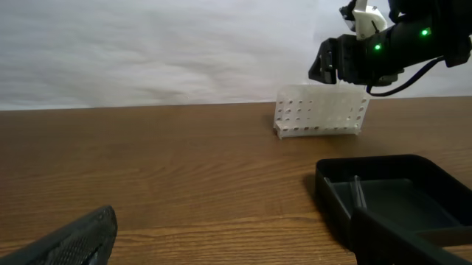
How much approach distance remains between the fingertips and the white perforated plastic rack @ <320, 110>? Round it.
Answer:
About 38 centimetres along the axis.
Sideways, where's the white perforated plastic rack @ <320, 110> compared to the fingertips? Round it.
Answer:
17 centimetres to the right, approximately.
